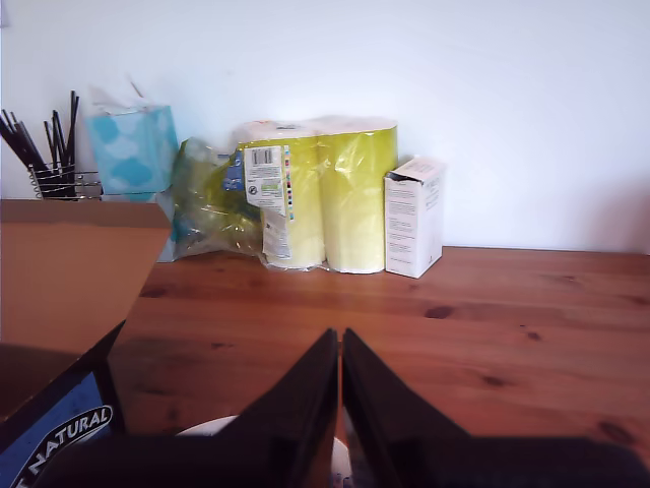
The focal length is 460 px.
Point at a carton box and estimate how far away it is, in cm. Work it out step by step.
Position in the image: (413, 185)
Edge pixels: (414, 159), (414, 277)
Span in pixels = 277 - 159 = 118 px
Actual span: about 17.4 cm
Depth = focal length * actual span / span in pixels = 460 * 17.4 / 118 = 67.8 cm
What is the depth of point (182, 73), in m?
0.753
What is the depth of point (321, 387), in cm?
9.5
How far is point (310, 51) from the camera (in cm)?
69.5
